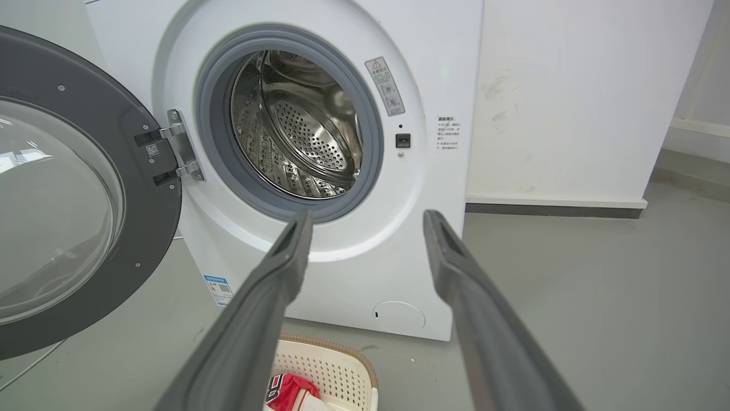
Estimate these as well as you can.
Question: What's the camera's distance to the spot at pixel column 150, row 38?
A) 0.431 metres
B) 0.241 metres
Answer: A

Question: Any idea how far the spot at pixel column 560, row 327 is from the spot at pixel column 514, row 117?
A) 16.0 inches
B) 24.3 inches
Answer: B

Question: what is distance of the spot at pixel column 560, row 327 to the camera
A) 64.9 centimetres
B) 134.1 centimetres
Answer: A

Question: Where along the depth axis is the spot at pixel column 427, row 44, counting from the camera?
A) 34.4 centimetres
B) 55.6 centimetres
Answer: A

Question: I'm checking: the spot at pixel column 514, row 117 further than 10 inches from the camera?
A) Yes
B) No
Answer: A

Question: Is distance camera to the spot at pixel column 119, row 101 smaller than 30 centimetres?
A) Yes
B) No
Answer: B

